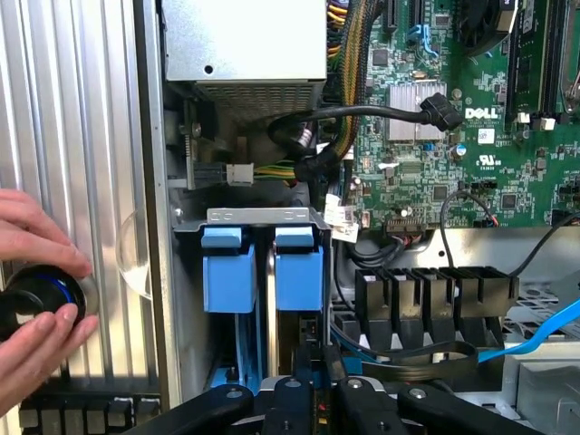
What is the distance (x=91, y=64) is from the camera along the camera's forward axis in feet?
0.98

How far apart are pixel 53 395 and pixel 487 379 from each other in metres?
0.35

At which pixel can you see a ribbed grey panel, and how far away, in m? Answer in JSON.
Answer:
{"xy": [82, 135], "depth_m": 0.307}

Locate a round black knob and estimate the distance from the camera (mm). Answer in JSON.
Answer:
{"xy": [32, 304], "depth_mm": 273}

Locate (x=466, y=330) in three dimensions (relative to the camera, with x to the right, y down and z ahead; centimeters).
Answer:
(11.4, 7.0, 22.8)

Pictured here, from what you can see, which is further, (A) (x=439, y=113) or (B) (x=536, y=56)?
(B) (x=536, y=56)

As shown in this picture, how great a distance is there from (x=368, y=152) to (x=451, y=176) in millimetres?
72

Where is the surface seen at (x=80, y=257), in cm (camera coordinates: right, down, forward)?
(-17.5, 3.0, 29.7)

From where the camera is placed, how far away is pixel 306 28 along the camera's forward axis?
0.14 meters

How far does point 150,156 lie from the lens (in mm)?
139

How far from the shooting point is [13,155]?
12.13 inches

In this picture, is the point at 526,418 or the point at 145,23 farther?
the point at 526,418

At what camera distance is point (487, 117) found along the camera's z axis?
0.28 m

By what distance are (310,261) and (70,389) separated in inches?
11.84

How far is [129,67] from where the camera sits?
0.983 ft

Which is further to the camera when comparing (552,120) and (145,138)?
(552,120)

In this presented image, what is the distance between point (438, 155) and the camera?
28.8 centimetres

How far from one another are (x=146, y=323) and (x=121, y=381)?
6.2cm

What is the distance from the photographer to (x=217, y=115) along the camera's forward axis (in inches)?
7.15
